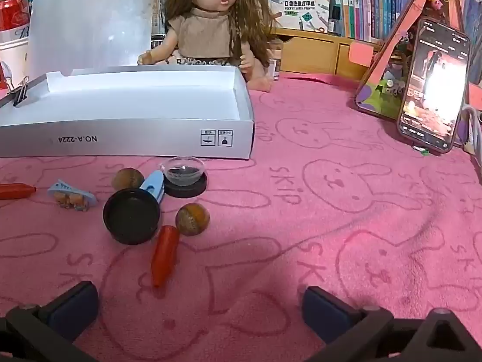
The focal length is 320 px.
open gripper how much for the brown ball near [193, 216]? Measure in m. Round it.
0.02m
